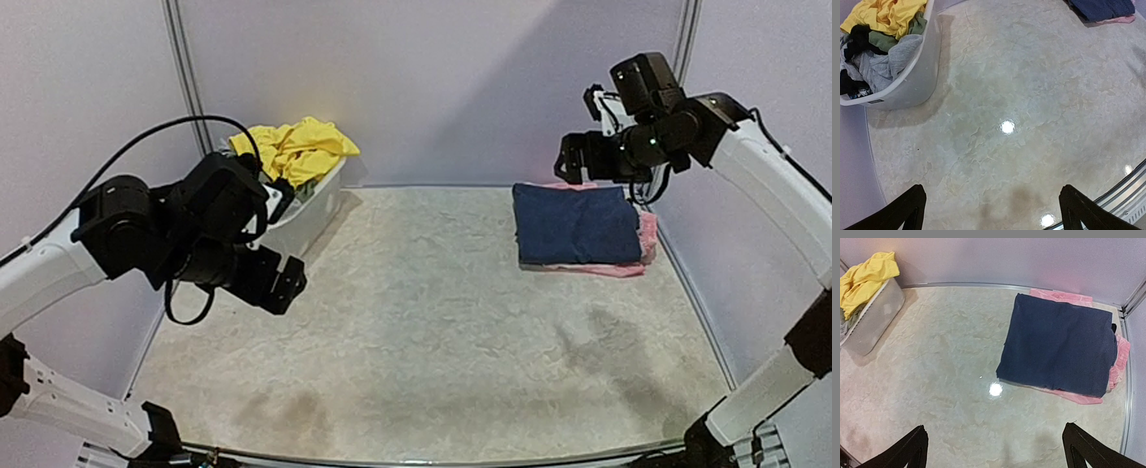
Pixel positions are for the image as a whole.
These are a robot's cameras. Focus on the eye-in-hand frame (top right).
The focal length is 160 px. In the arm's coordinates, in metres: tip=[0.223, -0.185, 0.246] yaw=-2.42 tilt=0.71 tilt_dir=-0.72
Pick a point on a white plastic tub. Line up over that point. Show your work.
White plastic tub: at (912, 81)
Going straight down, the gripper lands at: (1005, 169)
Error right in the picture ≈ -0.171 m
Error up in the picture ≈ 0.160 m
Picture right, in the arm's axes = (cos(yaw), sin(yaw)) = (cos(-2.42), sin(-2.42)) = (-0.751, -0.661)
Picture up, in the arm's axes = (-sin(yaw), cos(yaw)) = (0.661, -0.751)
Move = error right · picture right + error up · picture up = -0.171 · (-0.751, -0.661) + 0.160 · (0.661, -0.751) = (0.234, -0.007) m
New position = tip + move = (0.223, -0.185) + (0.234, -0.007) = (0.457, -0.192) m
Distance to move = √(0.234² + (-0.007)²) = 0.234 m
Lined up before the move (within 0.02 m)? 0.234 ≥ 0.02, so no
